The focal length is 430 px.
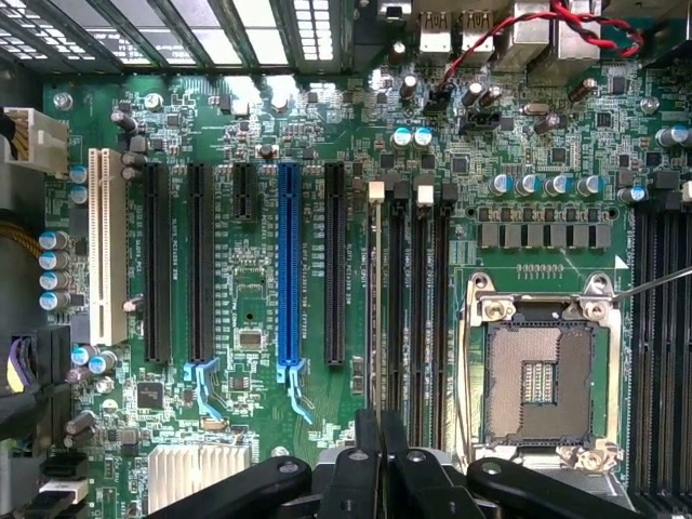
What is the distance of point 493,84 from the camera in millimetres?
197

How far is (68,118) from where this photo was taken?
0.197 meters

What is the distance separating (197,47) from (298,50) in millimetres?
42

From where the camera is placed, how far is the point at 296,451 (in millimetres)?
203

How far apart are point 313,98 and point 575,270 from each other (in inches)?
5.80

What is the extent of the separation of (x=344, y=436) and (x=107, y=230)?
0.143m

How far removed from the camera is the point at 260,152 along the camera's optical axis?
7.79 inches

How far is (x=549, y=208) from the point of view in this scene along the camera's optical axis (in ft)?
0.652

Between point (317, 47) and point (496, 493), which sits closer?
point (496, 493)

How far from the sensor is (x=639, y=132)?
7.79 inches

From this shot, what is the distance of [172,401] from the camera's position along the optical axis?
0.662ft

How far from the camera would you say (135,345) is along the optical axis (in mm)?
201

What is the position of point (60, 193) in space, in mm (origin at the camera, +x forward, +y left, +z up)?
(198, 134, 34)

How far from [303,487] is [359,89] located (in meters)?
0.169

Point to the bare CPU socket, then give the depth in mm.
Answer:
(541, 378), 199 mm

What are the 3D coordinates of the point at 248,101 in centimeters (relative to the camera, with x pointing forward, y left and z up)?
(19.8, 4.5, 7.6)

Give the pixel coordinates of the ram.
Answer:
(376, 314)

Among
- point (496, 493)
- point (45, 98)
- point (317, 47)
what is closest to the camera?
point (496, 493)

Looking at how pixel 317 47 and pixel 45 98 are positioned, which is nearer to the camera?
pixel 317 47
